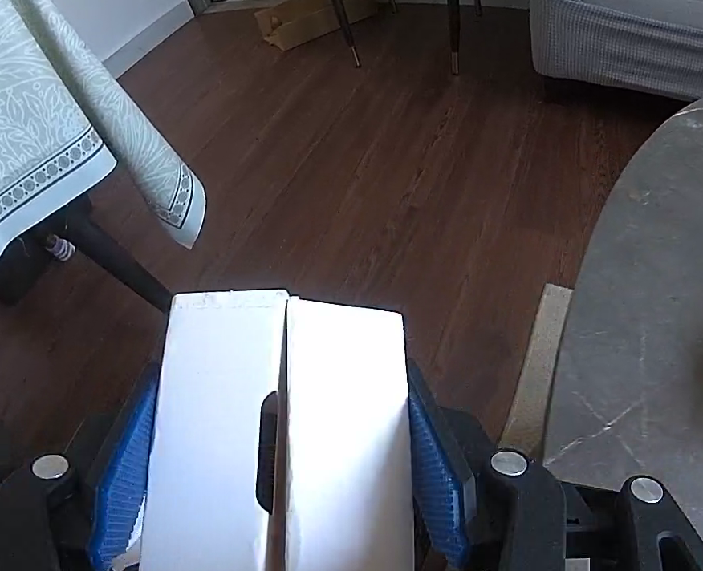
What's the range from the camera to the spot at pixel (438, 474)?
8.7cm
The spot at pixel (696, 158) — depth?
19.8cm
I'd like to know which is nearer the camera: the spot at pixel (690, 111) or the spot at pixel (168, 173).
The spot at pixel (690, 111)
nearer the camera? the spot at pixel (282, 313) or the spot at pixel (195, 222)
The spot at pixel (282, 313)
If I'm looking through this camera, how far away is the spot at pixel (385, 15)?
149.6cm
